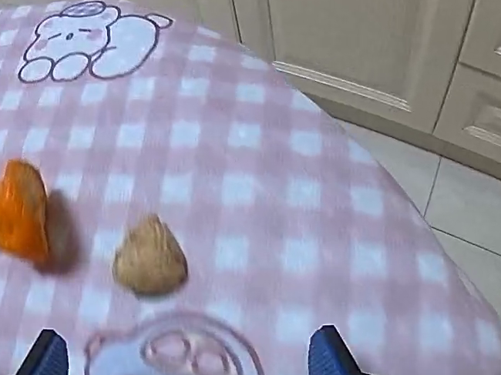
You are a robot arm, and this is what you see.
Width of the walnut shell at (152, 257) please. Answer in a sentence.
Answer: My estimate is 2.6 cm.
